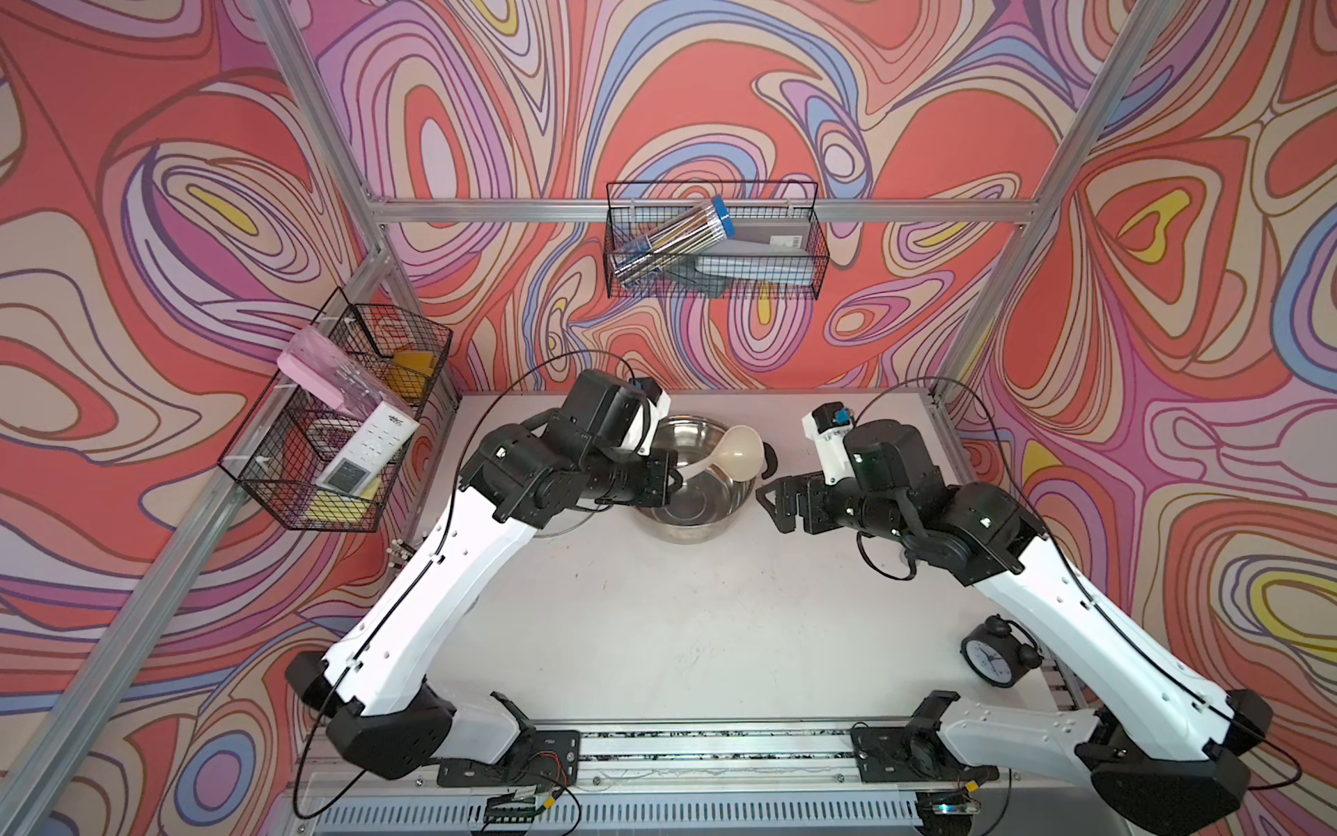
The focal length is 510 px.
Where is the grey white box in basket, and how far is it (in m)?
(778, 249), 0.901 m
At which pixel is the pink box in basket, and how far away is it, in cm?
(332, 369), 72.9 cm
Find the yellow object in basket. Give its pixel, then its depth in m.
(409, 370), 0.793 m
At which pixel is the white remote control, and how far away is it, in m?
(374, 437), 0.692 m
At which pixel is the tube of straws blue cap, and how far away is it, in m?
(706, 226), 0.789 m
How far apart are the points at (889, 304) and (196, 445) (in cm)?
117.5
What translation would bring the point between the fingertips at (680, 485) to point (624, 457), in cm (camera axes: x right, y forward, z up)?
-6.1, -11.9, 4.0
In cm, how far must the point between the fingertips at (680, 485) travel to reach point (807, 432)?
17.1
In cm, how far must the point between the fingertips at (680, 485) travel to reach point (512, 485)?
28.3
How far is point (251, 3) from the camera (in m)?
0.674
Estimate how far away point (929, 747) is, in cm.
65.2
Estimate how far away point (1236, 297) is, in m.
0.602
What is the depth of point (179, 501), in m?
0.583
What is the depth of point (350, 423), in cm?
70.4
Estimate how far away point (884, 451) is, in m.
0.476
